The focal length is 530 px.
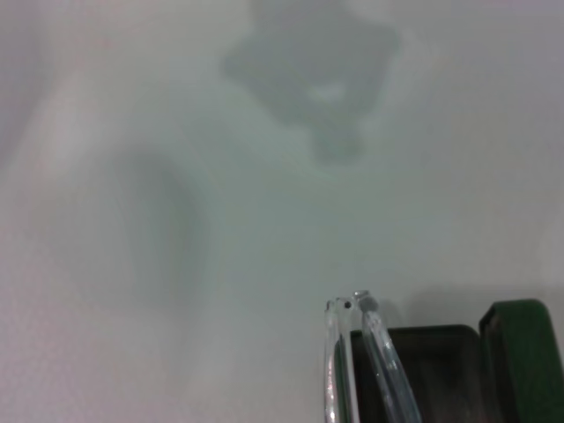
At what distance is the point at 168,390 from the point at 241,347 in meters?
0.037

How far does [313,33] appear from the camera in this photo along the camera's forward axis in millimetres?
315

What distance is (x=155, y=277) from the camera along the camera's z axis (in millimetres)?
259

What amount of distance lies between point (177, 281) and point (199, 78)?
0.374 ft

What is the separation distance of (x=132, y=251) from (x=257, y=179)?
0.239 ft

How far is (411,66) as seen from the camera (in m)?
0.313

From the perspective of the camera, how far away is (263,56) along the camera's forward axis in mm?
306

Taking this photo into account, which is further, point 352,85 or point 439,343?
point 352,85

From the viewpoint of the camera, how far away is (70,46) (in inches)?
11.65

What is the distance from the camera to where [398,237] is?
0.905ft

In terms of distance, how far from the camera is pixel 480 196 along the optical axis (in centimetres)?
28.7

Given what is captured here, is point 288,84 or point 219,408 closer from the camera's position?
point 219,408

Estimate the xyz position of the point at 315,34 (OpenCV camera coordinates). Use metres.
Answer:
(0.016, -0.104, 0.315)

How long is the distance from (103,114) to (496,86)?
0.724 feet

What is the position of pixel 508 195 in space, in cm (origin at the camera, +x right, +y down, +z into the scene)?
(11.8, -0.9, 28.8)

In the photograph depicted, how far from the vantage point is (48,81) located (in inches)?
11.34

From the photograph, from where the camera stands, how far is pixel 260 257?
10.47 inches

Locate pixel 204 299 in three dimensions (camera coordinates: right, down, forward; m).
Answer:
(-0.040, 0.042, 0.257)

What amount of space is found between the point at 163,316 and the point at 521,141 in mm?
214

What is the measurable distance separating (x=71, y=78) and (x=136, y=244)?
0.101 m
